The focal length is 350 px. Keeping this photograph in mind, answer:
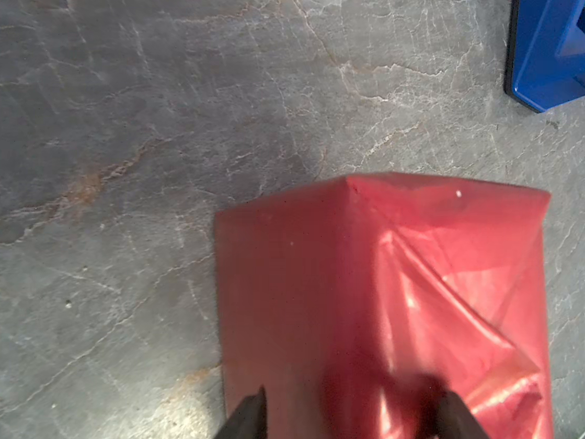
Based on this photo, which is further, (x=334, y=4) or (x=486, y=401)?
(x=334, y=4)

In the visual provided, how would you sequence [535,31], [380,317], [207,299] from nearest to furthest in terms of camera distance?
[380,317] → [207,299] → [535,31]

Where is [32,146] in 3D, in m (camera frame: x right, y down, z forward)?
(-0.105, -0.028, 0.163)

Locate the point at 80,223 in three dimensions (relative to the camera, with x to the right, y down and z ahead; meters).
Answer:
(-0.091, 0.001, 0.170)

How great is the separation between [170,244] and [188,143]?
0.158ft

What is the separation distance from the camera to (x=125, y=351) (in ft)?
0.587

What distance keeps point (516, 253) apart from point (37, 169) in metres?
0.185

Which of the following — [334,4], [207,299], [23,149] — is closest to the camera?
[23,149]

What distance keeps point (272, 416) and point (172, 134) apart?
0.130 meters

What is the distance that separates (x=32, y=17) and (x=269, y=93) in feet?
0.341

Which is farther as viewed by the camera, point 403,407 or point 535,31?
point 535,31

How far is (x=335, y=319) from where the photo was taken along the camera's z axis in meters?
0.083

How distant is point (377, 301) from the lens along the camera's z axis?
0.249ft

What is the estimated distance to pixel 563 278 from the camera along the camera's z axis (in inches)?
14.16

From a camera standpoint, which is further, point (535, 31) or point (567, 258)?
point (567, 258)

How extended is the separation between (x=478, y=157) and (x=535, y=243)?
8.61 inches

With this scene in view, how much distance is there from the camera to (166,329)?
186 millimetres

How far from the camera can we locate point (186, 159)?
188 millimetres

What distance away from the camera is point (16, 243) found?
0.531 ft

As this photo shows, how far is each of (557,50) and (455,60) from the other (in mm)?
89

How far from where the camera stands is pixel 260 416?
0.299 ft

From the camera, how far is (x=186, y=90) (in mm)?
187

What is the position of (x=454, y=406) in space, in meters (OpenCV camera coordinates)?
(0.039, 0.042, 0.081)
